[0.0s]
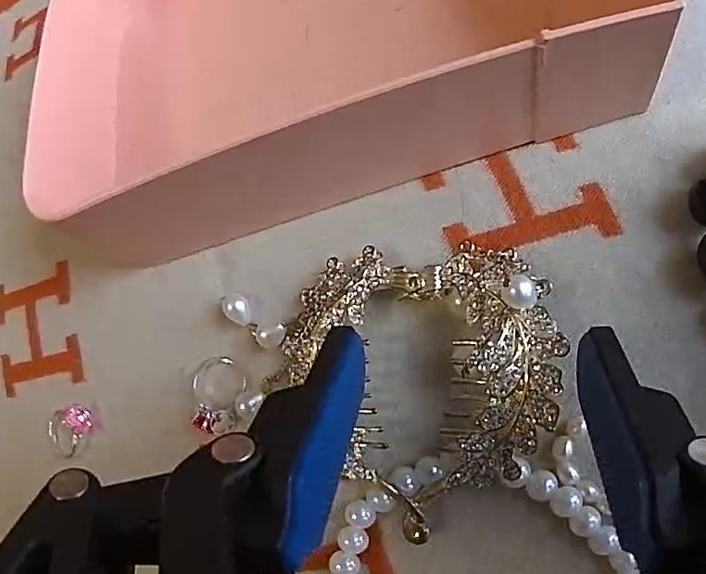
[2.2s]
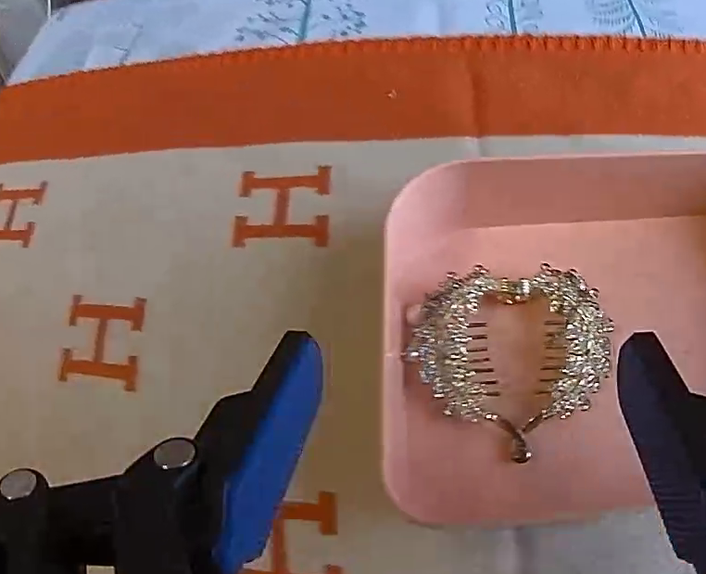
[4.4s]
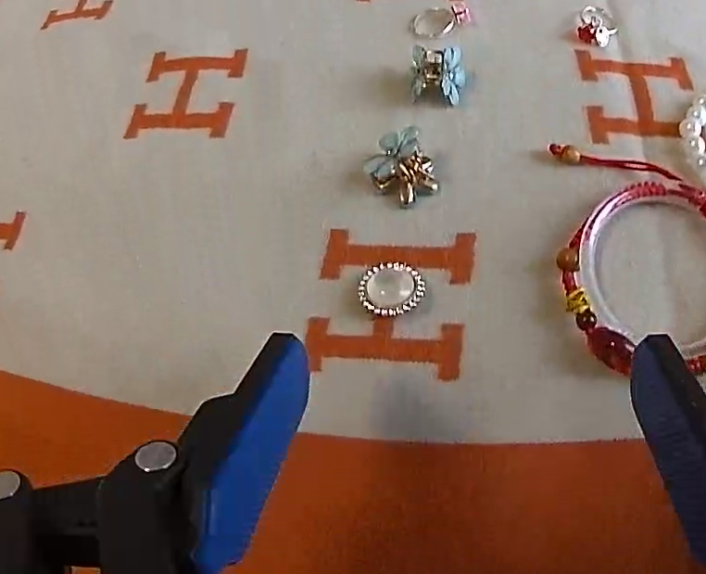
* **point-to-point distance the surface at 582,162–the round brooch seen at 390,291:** 7.5 cm.
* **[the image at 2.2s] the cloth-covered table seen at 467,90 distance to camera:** 27.8 cm.
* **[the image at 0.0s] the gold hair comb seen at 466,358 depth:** 13.9 cm.
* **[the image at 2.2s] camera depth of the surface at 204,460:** 8.7 cm.
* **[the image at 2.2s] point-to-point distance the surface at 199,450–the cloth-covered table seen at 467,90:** 24.4 cm.
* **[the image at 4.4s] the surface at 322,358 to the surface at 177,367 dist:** 4.6 cm.
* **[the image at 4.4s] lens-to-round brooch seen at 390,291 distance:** 16.6 cm.
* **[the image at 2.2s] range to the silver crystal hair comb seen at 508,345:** 20.3 cm.
